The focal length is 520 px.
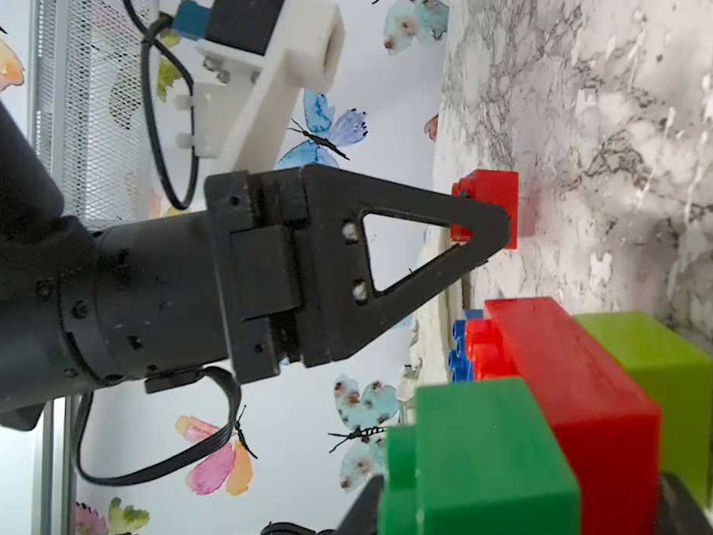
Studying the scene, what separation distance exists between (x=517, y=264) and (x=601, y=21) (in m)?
0.111

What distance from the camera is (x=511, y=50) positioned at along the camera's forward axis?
26.9cm

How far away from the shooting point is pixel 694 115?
0.100 meters

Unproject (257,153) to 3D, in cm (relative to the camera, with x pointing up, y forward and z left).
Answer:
(4.1, 21.1, 3.5)

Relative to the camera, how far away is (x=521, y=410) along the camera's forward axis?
77mm

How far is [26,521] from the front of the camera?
0.808m

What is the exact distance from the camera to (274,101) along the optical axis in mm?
211

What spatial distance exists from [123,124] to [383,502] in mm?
629

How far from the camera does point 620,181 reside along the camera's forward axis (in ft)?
0.445

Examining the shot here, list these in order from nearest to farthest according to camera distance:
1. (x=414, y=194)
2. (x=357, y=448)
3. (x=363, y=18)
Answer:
(x=414, y=194), (x=363, y=18), (x=357, y=448)

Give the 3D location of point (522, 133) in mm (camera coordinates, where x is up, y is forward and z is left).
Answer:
(61, 238, -80)

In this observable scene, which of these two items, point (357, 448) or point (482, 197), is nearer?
point (482, 197)

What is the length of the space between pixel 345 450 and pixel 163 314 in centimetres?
63.6

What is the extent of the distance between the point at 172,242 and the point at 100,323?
30 mm

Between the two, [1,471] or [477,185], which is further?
[1,471]

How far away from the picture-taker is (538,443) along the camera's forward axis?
0.069m

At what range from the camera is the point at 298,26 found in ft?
0.671

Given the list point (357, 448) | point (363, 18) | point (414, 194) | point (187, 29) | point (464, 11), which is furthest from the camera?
point (357, 448)

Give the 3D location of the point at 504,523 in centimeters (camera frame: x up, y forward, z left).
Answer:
(-2.8, 6.2, -1.8)

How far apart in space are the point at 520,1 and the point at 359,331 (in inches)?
7.41

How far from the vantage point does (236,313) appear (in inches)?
7.04

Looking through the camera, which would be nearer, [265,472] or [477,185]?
[477,185]

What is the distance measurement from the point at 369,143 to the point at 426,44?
139 mm
